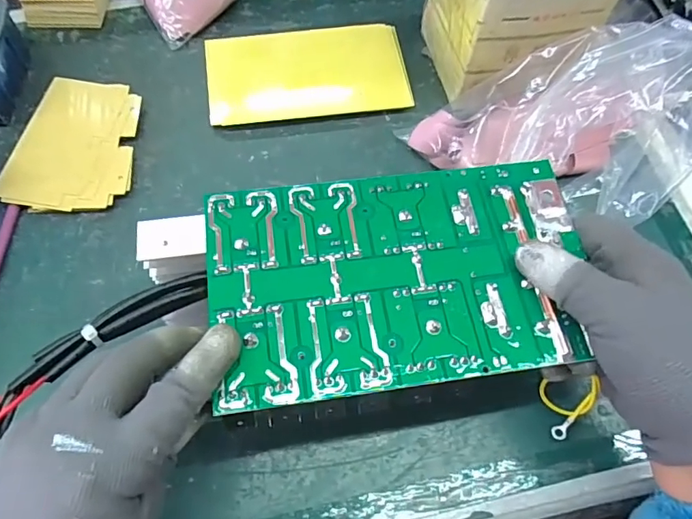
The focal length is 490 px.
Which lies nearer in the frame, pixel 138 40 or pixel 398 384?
pixel 398 384

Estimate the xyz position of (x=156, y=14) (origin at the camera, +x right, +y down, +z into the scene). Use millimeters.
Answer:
(-177, -229, 454)

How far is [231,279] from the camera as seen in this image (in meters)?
0.259

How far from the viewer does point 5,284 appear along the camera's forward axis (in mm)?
345

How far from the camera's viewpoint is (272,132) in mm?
414

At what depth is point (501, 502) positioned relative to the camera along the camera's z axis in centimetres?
29.4

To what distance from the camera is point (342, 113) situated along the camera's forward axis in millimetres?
426

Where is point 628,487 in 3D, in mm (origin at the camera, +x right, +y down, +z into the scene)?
(173, 140, 300)

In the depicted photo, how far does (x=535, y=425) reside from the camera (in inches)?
12.33

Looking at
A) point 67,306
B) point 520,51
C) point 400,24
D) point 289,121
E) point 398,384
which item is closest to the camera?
point 398,384

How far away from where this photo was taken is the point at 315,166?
1.308 ft

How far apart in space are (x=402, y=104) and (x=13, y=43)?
335 mm

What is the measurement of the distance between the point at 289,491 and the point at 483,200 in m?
0.210

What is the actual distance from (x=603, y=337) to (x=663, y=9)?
42.5 centimetres

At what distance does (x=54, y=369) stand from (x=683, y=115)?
449 mm

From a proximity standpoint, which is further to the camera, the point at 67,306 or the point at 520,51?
the point at 520,51

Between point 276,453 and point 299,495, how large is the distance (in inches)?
1.11

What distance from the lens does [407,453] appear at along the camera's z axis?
0.306m

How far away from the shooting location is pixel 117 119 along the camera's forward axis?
1.310ft

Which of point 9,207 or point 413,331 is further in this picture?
point 9,207

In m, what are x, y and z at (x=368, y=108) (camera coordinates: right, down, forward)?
(0.020, -0.133, 0.428)

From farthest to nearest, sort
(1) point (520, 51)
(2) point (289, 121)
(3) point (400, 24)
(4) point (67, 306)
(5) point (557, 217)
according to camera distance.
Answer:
(3) point (400, 24) → (2) point (289, 121) → (1) point (520, 51) → (4) point (67, 306) → (5) point (557, 217)

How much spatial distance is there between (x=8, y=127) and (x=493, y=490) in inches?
18.38
